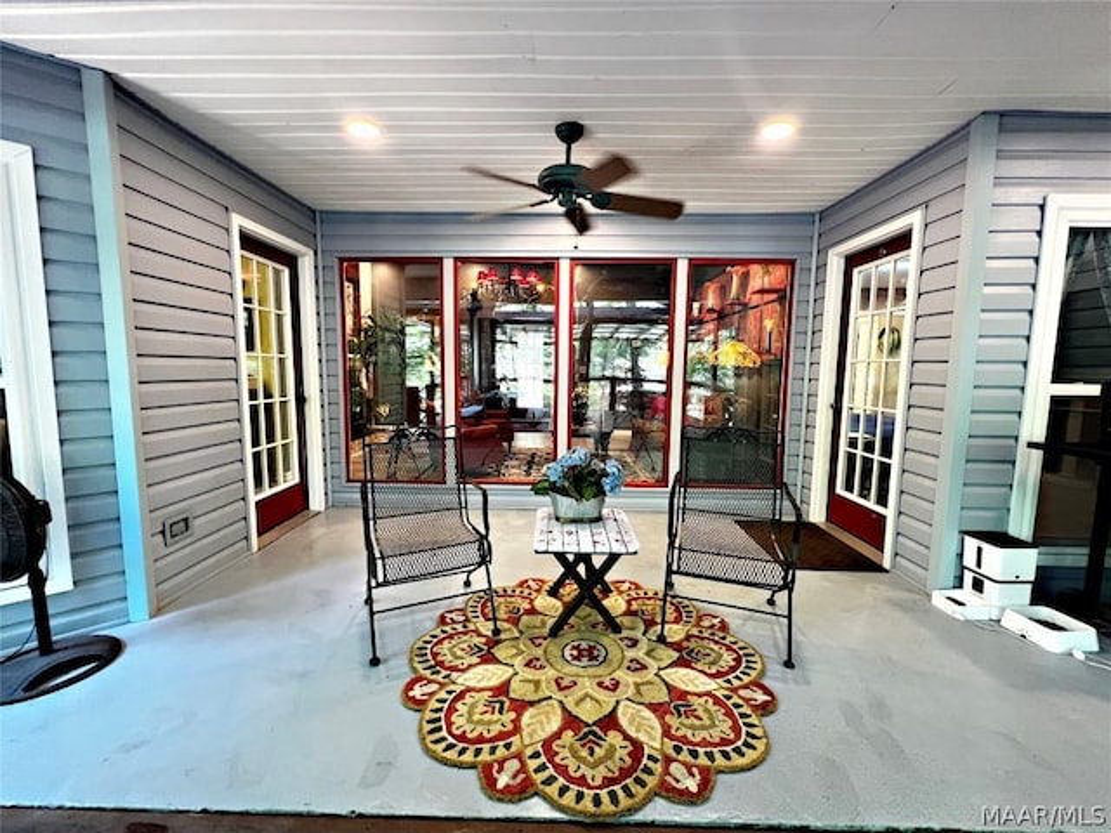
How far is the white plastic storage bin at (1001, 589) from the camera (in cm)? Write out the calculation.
Opposite edges: (961, 584), (1031, 598)
True span: about 36.1 cm
Span in pixels = sqrt((1031 - 961)^2 + (598 - 584)^2) = 71 px
Focal length: about 480 px
Depth = focal length * true span / span in pixels = 480 * 36.1 / 71 = 244.1 cm
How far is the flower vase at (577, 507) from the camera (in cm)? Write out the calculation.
Opposite edges: (551, 507), (603, 510)
True span: about 26.1 cm
Span in pixels = sqrt((603 - 551)^2 + (510 - 507)^2) = 52 px
Depth = focal length * true span / span in pixels = 480 * 26.1 / 52 = 240.9 cm
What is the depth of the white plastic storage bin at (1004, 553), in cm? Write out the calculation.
Opposite edges: (961, 554), (1037, 559)
True span: about 38.8 cm
Span in pixels = sqrt((1037 - 961)^2 + (559 - 554)^2) = 76 px
Depth = focal length * true span / span in pixels = 480 * 38.8 / 76 = 245.1 cm
